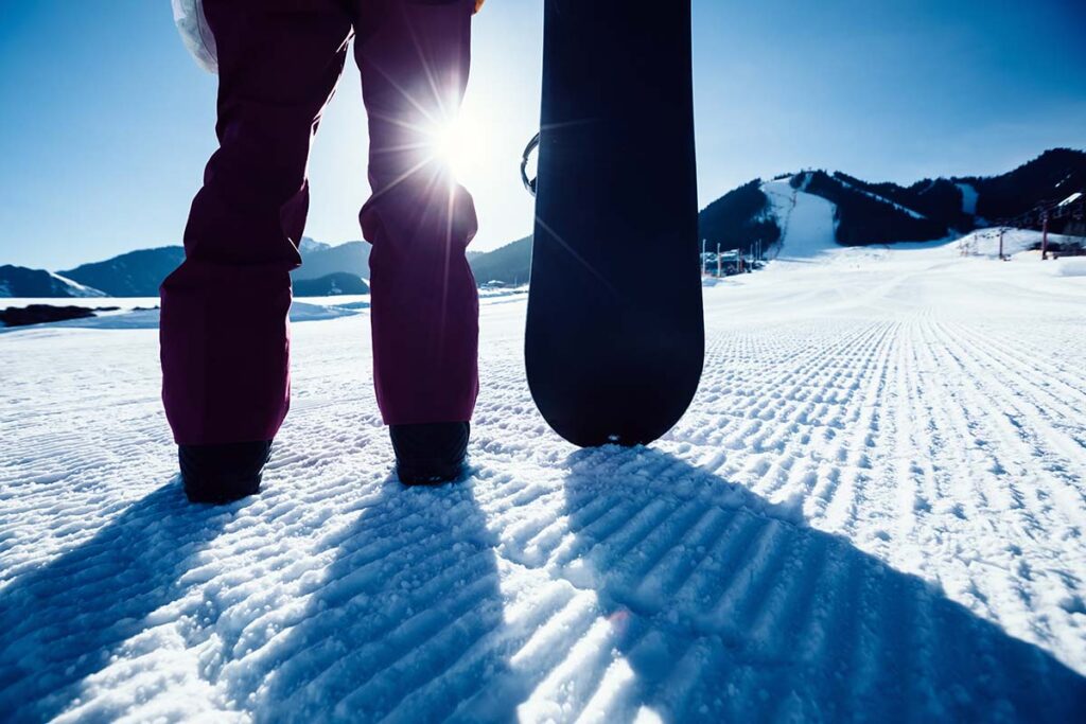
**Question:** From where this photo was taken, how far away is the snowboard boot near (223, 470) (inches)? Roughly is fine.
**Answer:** 34 in

